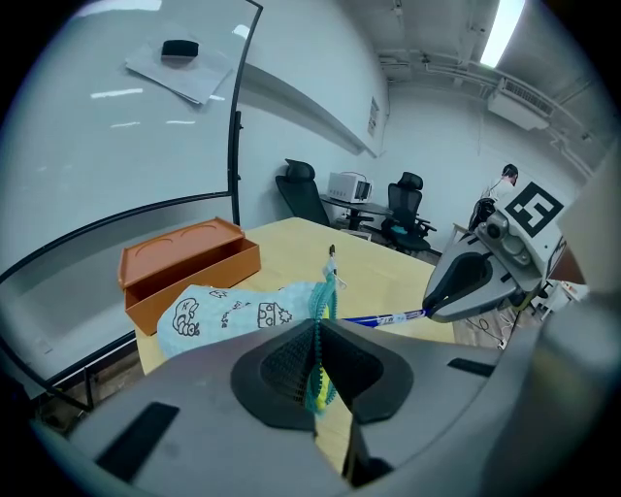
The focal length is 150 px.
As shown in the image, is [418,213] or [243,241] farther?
[418,213]

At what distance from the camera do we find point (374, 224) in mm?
2604

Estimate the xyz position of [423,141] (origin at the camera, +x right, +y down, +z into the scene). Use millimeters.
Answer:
(1940, -1866, 1860)

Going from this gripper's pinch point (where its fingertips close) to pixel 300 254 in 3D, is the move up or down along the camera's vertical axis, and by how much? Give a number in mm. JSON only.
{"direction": "up", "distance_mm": 35}

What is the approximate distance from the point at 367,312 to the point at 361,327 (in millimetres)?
164

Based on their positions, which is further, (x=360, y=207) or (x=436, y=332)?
(x=360, y=207)

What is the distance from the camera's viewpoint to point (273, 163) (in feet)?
3.05

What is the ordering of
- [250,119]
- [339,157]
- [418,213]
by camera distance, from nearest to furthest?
[250,119] → [339,157] → [418,213]

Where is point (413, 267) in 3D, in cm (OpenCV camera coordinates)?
(28.9, 5.7, 36.9)

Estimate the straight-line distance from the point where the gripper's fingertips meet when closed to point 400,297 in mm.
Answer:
234

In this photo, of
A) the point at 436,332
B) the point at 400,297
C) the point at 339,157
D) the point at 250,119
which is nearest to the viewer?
the point at 436,332

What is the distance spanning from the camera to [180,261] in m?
0.19

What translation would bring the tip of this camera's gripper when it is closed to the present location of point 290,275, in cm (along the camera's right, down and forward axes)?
(-5.4, 0.4, 19.0)

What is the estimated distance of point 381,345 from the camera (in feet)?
0.21

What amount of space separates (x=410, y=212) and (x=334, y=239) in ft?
5.59

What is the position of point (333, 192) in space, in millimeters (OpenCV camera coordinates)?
(193, -515, 1315)

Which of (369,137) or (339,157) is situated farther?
(369,137)

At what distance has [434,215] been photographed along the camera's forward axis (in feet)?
7.12

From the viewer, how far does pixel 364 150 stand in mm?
1990

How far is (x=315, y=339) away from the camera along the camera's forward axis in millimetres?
97

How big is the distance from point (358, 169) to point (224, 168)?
2164 millimetres

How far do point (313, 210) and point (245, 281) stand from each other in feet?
3.14

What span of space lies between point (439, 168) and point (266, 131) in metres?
2.78

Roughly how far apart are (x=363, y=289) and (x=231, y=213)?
86.9 cm

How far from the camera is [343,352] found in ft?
0.25

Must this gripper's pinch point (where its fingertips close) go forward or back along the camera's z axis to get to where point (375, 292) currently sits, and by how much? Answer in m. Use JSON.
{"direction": "forward", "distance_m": 0.164}

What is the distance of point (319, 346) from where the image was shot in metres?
0.10
